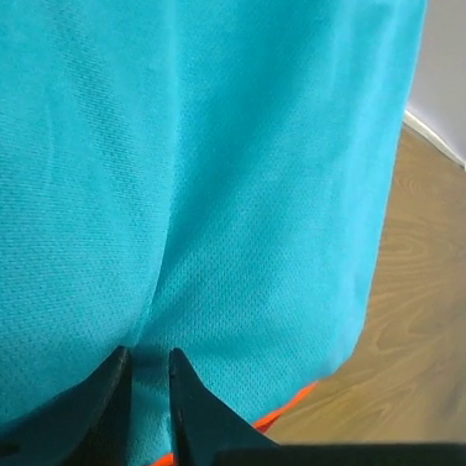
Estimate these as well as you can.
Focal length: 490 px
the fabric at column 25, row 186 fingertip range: 6.7 centimeters
